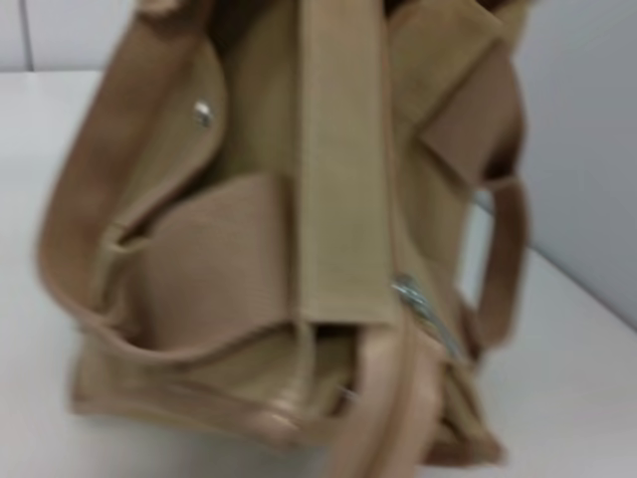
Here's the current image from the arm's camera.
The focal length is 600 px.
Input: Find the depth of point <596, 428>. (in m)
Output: 0.427 m.
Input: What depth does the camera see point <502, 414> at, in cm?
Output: 42.5 cm.
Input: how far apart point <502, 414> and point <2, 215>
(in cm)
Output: 43.0 cm.
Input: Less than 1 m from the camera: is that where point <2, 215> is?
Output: Yes.
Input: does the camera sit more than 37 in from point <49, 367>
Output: No.
